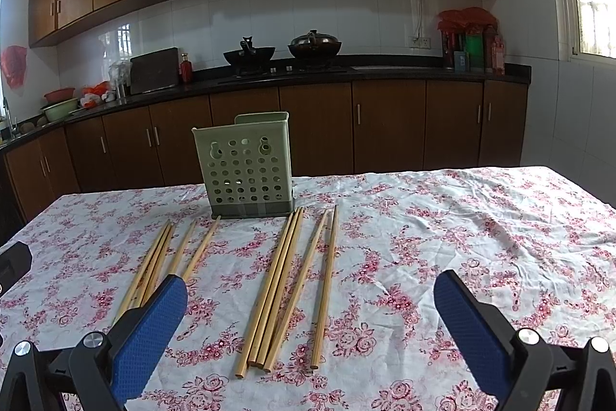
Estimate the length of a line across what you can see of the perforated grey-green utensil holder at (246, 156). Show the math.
Real size ≈ 12.6 cm
Opposite edges: (201, 169), (290, 163)
Size in the image = √((290 - 201)² + (169 - 163)²) = 89 px
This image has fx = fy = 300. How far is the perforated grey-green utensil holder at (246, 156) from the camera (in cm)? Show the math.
Distance from the camera = focal length × real size / size in the image = 300 × 12.6 / 89 = 42.5 cm
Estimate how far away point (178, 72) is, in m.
1.822
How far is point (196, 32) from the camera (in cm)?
177.3
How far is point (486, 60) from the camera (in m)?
1.619
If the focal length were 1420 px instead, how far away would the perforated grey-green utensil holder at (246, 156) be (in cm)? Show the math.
Distance from the camera = focal length × real size / size in the image = 1420 × 12.6 / 89 = 201.0 cm
